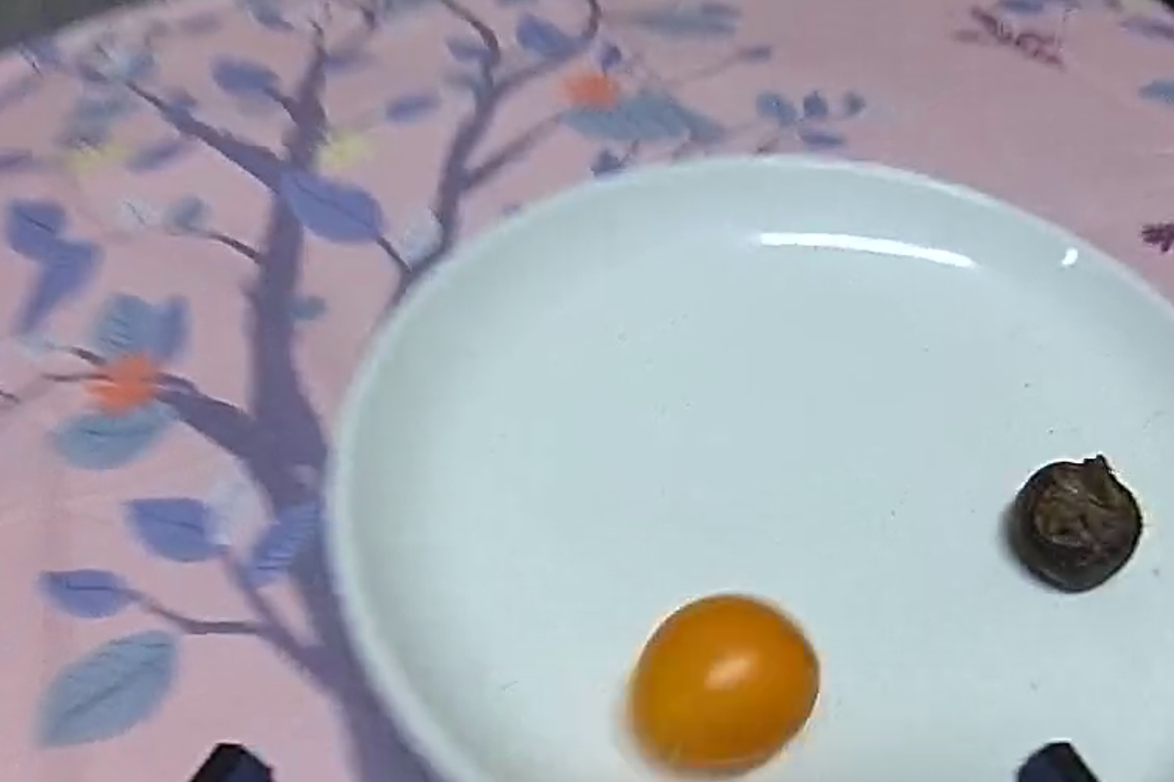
(1) What's the grasp width for the small orange fruit @ <726, 686>?
A: 7.6 centimeters
B: 4.0 centimeters
Solution: B
(2) Can you see whether the small orange fruit @ <726, 686> or the dark brown wrinkled fruit @ <1076, 526> is farther from the camera?
A: the dark brown wrinkled fruit
B: the small orange fruit
Solution: A
(3) Find the depth of the white plate @ <809, 219>.
A: 20.8 centimeters
B: 46.1 centimeters
C: 31.0 centimeters
D: 68.6 centimeters
Solution: C
